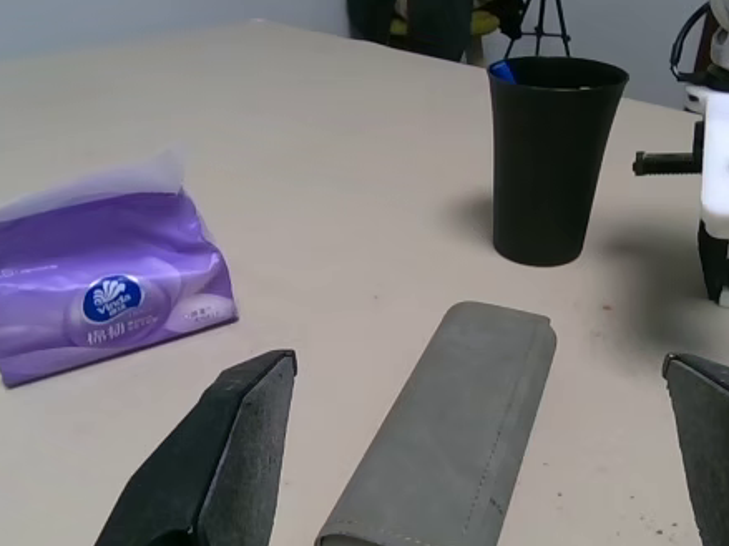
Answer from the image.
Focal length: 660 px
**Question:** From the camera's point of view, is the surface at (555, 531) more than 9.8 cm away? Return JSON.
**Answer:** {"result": true}

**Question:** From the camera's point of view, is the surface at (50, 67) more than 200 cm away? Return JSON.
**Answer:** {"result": false}

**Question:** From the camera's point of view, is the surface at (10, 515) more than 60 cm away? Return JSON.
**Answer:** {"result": false}

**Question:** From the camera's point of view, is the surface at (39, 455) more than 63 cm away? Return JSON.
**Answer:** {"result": false}

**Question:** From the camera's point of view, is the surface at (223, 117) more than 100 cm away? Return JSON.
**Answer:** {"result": false}

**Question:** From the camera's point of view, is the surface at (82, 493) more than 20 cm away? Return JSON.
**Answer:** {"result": true}

